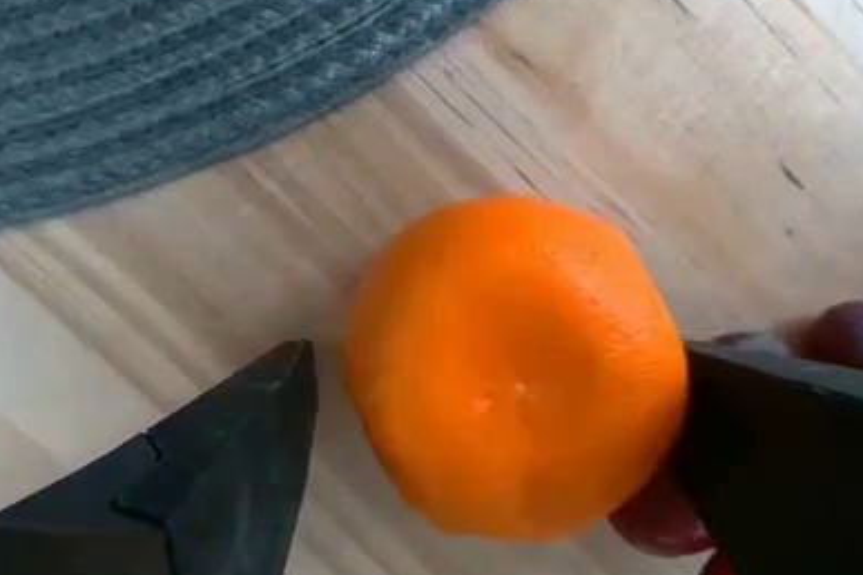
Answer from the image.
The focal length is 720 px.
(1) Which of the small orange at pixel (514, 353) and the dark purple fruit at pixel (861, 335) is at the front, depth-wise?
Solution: The small orange is closer to the camera.
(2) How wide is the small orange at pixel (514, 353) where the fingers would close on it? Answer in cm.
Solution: 3.8 centimetres or so.
